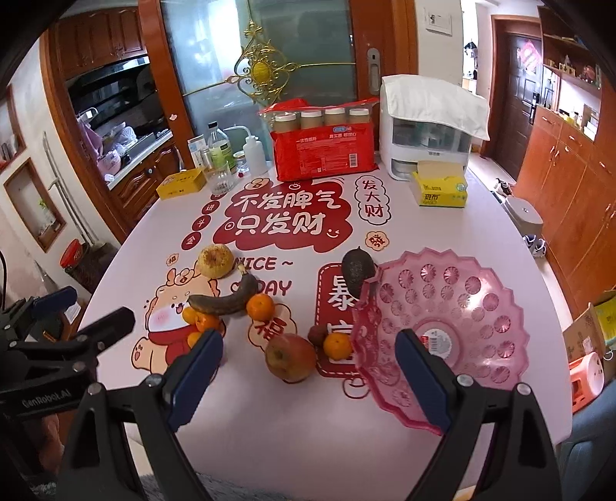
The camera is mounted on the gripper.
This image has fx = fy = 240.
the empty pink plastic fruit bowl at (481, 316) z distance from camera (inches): 11.7
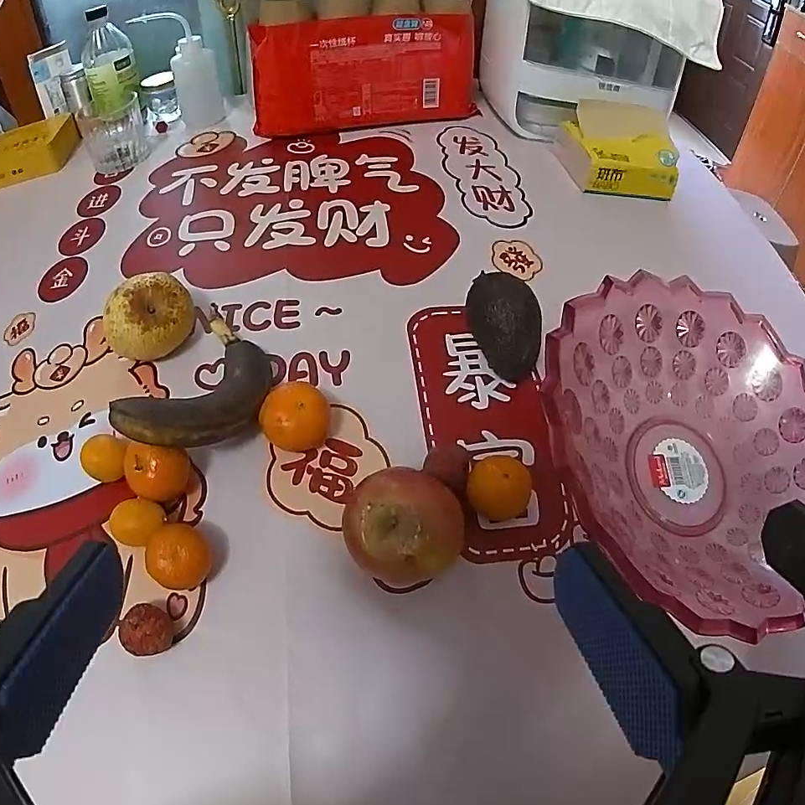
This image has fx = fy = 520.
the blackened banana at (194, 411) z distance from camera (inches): 11.8
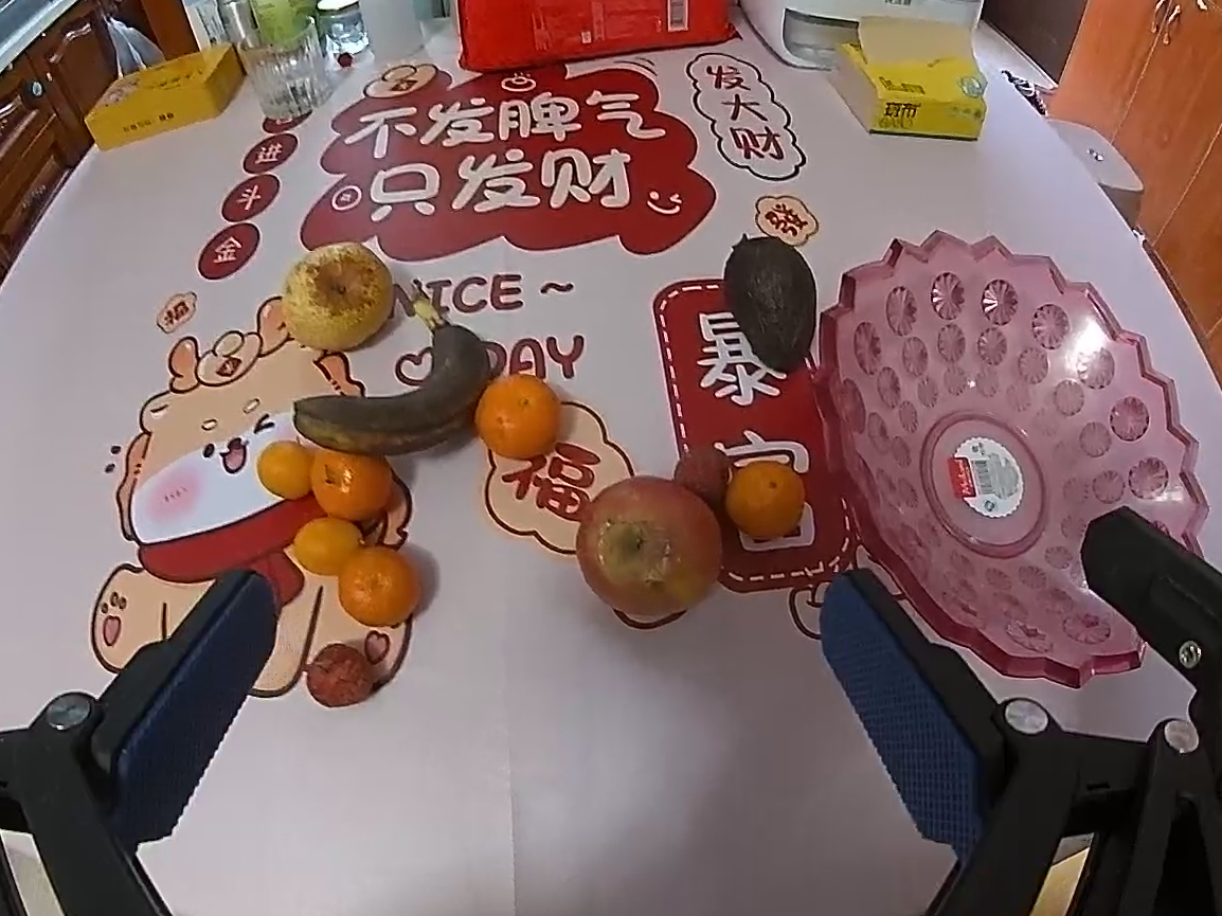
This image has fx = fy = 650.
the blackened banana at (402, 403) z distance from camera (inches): 12.7
